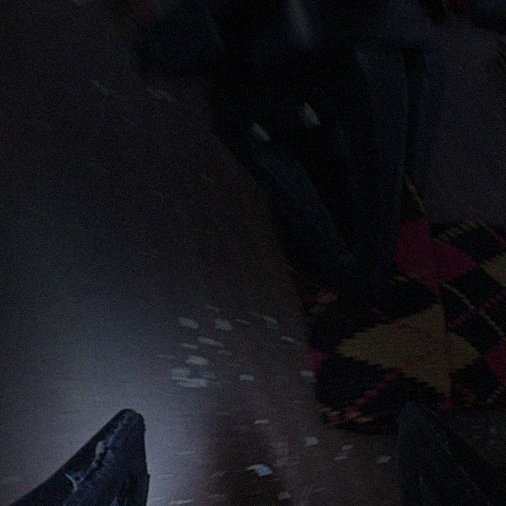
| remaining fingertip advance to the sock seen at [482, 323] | 2.1 inches |
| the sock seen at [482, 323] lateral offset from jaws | right: 3.3 inches |
